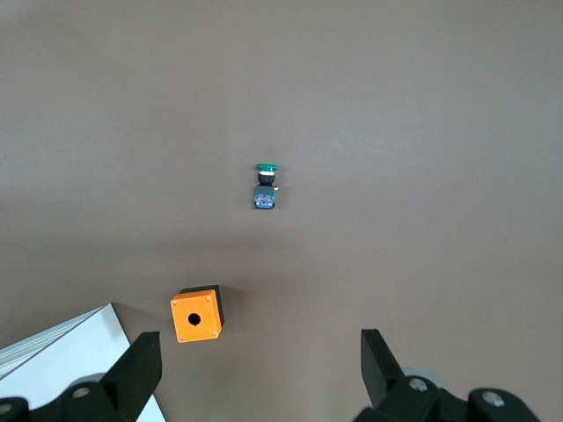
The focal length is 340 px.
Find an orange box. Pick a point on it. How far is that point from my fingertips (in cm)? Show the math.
Where the fingertips would meet: at (261, 336), depth: about 16.4 cm
Orange box: at (196, 307), depth: about 59.3 cm
Ahead = object depth - fingertip depth = 59.3 - 16.4 = 42.9 cm
Right of the fingertips: about -14.1 cm
Down from the fingertips: about 10.6 cm
Distance = sqrt(ahead^2 + right^2 + down^2) = sqrt(42.9^2 + (-14.1)^2 + 10.6^2) = 46.4 cm
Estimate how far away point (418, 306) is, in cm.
64.1
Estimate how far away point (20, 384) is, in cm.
42.0
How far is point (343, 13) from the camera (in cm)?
58.8
